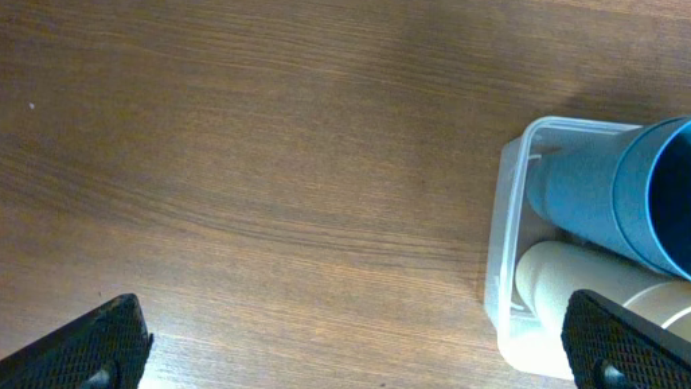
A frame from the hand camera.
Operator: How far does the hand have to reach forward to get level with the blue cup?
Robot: It's 18.6 cm.
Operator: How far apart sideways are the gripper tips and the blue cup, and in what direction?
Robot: Close to 21.3 cm right.
